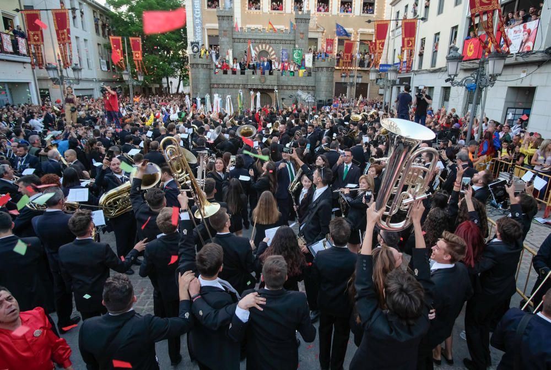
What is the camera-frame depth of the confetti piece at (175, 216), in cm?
354.5
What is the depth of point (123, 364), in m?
2.46
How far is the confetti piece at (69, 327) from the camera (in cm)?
449.6
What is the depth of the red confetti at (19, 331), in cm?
256.2
